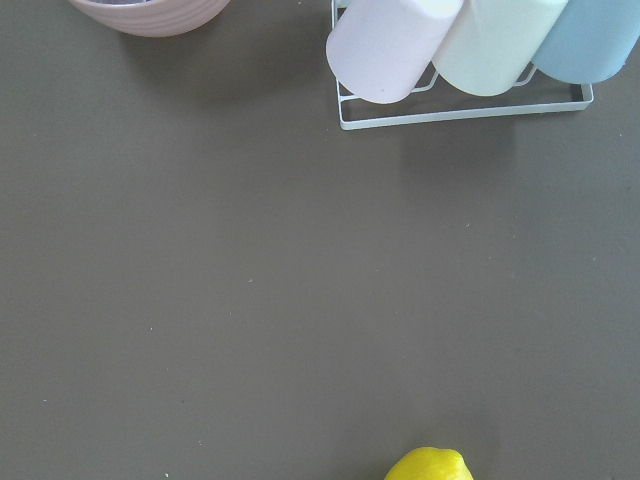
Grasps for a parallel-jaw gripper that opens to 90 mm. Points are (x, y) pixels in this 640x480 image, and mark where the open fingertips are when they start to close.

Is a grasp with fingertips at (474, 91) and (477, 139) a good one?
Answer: Yes

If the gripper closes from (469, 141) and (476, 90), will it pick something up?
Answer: Yes

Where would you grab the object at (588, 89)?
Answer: [[462, 103], [467, 128]]

